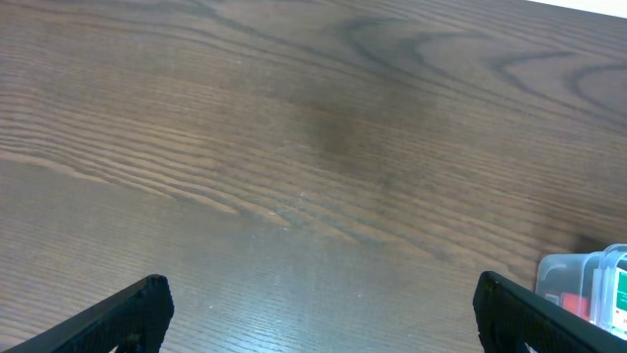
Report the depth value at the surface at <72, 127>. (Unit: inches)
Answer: approx. 15.1 in
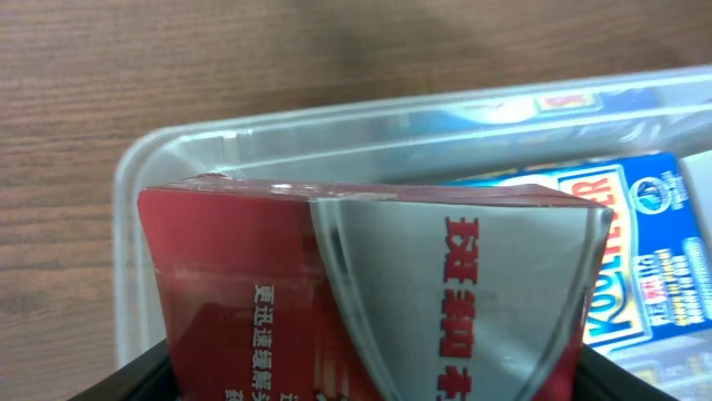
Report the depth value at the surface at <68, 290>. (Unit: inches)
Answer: approx. 7.7 in
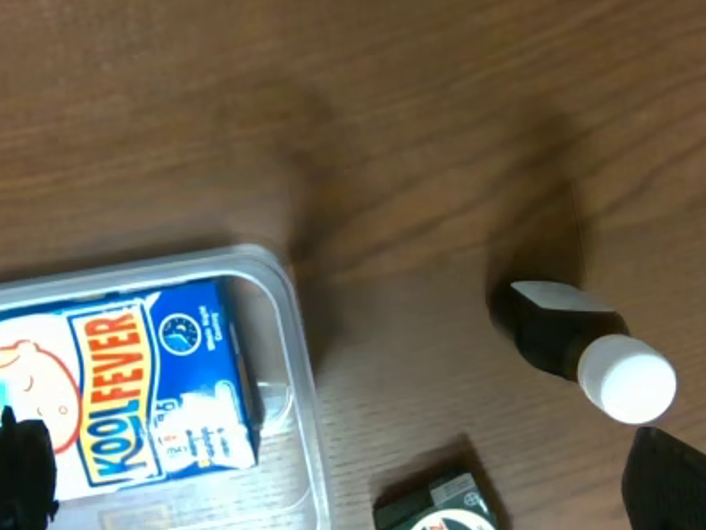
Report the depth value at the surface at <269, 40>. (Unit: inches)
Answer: approx. 11.6 in
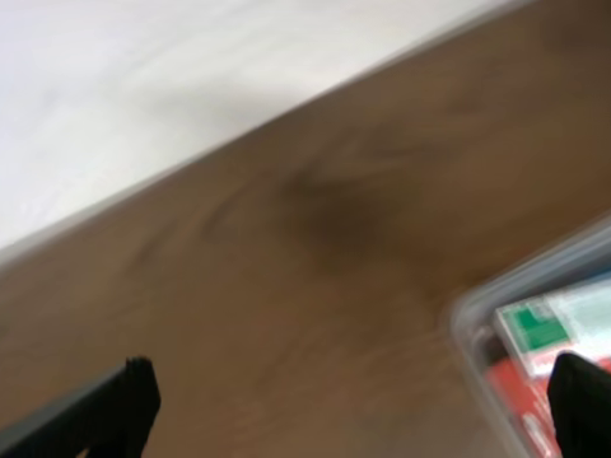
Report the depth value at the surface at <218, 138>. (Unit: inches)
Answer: approx. 19.4 in
